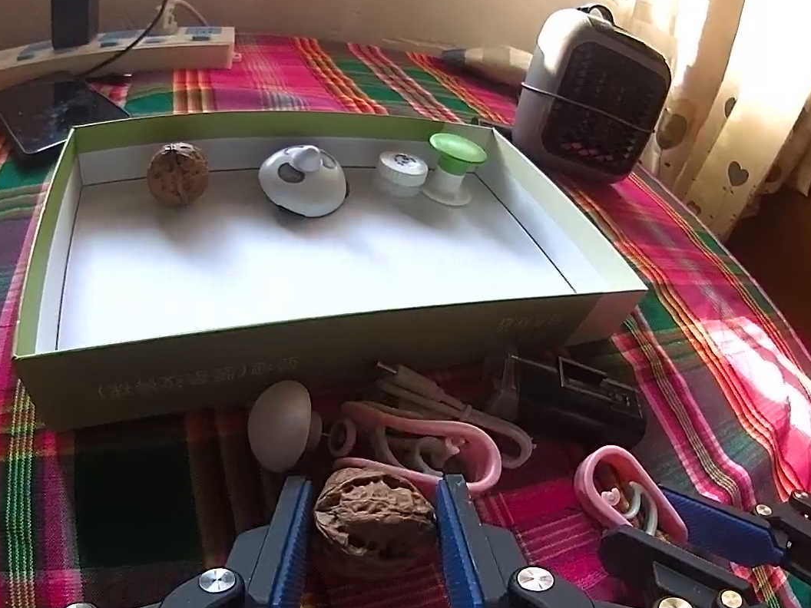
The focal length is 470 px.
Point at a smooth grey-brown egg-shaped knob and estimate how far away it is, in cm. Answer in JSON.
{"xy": [280, 424], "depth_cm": 12.3}
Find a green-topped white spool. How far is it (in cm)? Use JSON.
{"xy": [455, 166], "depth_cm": 23.4}
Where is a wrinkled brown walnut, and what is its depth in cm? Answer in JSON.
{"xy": [372, 521], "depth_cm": 10.2}
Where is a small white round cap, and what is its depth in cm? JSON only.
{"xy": [403, 172], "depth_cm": 22.4}
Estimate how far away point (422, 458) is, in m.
0.138
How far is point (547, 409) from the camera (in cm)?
15.2
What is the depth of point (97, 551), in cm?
10.7
